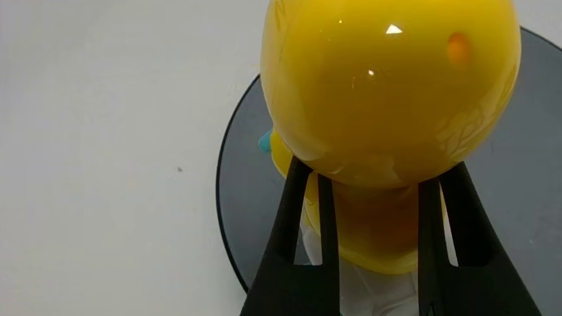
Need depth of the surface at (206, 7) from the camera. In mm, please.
344
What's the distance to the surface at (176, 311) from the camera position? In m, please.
0.220
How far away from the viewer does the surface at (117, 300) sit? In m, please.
0.226
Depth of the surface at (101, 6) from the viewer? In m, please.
0.353
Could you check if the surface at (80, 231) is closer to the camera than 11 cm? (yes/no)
no
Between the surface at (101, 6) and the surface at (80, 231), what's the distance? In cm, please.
19.5
